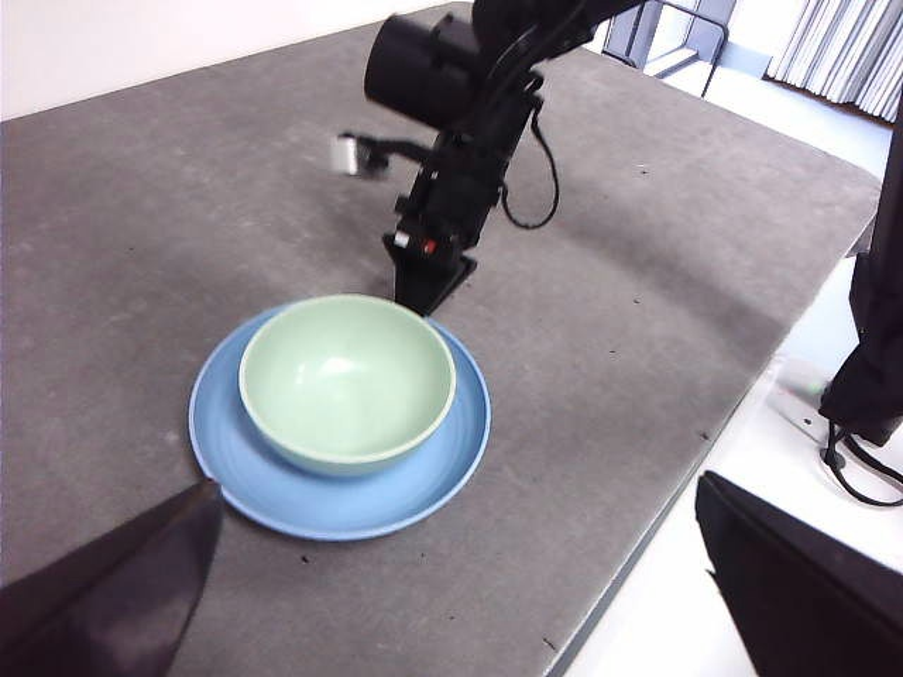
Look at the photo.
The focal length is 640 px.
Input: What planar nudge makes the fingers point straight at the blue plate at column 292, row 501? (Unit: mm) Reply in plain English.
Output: Move the gripper 113 mm to the left and 178 mm down.
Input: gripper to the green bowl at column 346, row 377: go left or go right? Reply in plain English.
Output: Left.
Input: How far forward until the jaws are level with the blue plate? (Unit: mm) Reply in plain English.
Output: About 255 mm, forward only.
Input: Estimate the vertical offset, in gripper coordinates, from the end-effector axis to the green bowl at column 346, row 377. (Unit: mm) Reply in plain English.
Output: For the arm to point straight at the green bowl at column 346, row 377, its up/down shift in the gripper's frame is 127 mm down.
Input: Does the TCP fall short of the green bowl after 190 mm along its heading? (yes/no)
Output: yes
